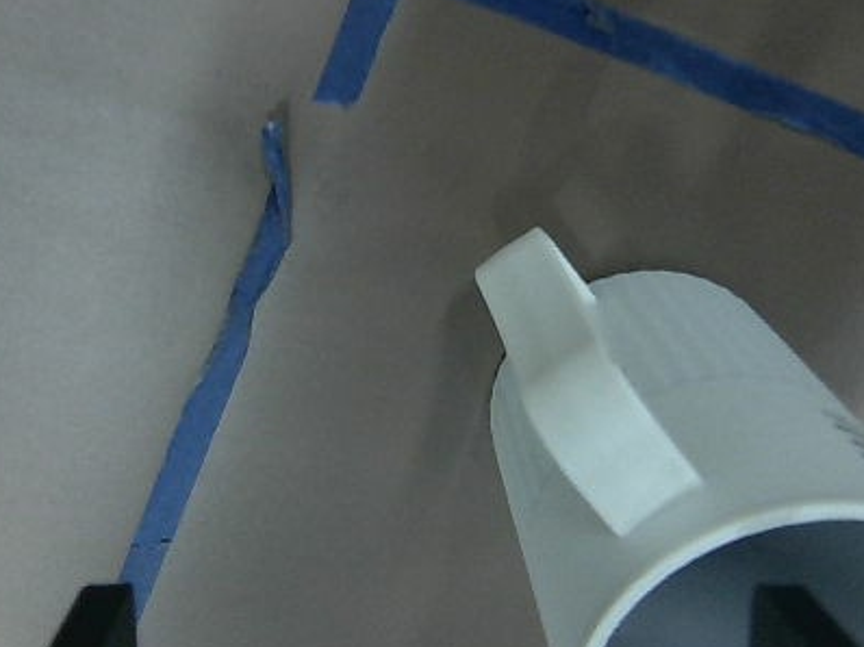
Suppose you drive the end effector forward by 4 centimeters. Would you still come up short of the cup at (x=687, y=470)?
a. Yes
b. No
b

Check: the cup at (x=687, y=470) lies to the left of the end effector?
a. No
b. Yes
a

